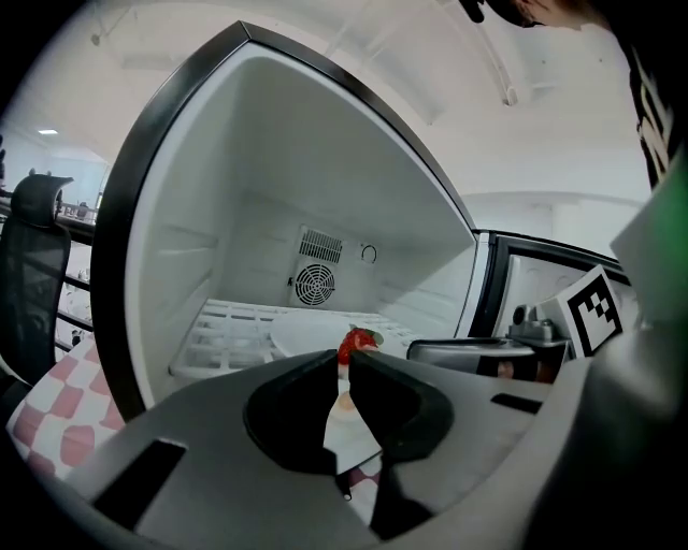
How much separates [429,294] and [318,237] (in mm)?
240

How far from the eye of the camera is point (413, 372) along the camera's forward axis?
6.8 cm

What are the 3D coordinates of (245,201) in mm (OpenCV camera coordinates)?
(-150, -111, 215)

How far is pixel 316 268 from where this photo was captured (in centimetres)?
29.7

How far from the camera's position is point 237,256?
22.4cm

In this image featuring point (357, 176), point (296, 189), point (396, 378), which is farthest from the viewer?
point (296, 189)

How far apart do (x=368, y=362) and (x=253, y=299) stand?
23.1cm

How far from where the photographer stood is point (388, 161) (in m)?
0.120

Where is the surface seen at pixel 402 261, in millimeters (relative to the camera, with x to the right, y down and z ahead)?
(133, -27, 353)

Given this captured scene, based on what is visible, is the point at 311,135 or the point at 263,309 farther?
the point at 263,309

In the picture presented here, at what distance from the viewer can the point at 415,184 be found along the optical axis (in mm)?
142

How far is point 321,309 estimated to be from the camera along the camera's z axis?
31.9 centimetres

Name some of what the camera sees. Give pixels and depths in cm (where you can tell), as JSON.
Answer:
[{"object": "white grid shelf", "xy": [226, 335], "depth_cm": 12.9}, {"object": "white plate", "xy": [305, 335]}, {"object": "red strawberry", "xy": [359, 344]}, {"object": "round fan grille", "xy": [314, 285], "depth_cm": 29.5}]

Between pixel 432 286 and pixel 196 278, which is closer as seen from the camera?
pixel 196 278

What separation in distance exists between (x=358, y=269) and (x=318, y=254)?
10.4 cm

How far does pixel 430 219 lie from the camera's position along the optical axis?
0.205 metres

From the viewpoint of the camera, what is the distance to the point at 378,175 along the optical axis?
0.469 feet

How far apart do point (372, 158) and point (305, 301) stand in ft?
0.814
